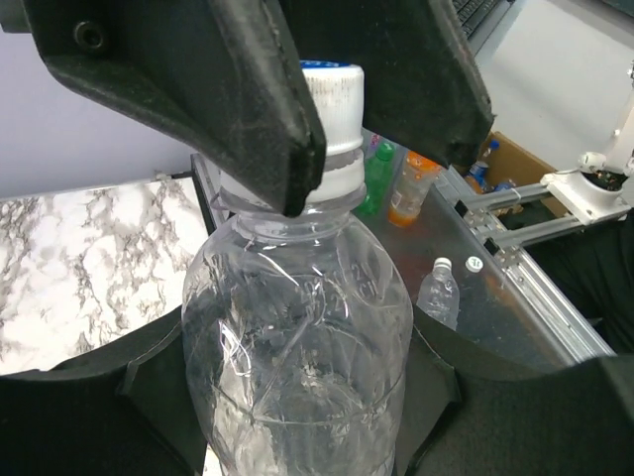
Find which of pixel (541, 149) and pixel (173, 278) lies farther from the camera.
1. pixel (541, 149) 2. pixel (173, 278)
1
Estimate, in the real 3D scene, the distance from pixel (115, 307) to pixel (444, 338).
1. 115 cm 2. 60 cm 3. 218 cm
2
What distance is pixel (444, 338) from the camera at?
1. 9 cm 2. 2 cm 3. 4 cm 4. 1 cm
1
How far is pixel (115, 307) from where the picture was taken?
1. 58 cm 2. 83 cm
1
